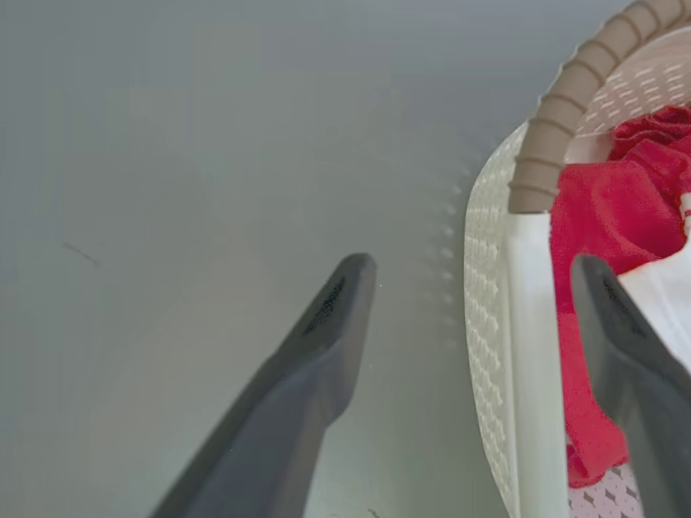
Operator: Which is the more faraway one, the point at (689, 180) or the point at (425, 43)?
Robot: point at (425, 43)
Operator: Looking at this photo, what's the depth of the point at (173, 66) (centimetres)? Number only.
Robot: 23.6
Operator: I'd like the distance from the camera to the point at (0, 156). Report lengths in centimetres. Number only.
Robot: 23.8
